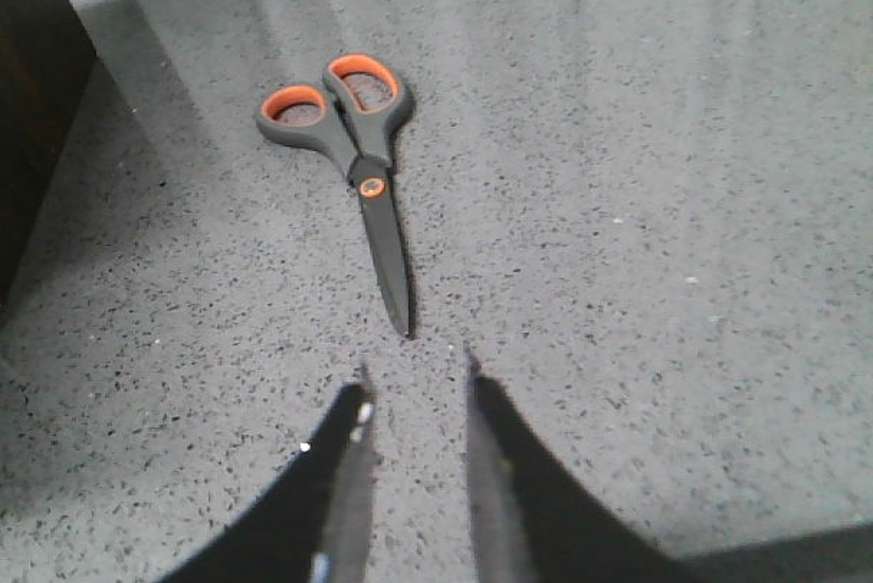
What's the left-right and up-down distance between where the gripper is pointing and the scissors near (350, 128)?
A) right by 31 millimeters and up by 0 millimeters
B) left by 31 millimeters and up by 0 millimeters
B
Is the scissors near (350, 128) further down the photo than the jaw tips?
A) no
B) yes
A
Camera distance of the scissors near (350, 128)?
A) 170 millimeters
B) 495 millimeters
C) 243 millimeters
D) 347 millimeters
D
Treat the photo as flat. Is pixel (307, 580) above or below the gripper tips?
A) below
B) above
A
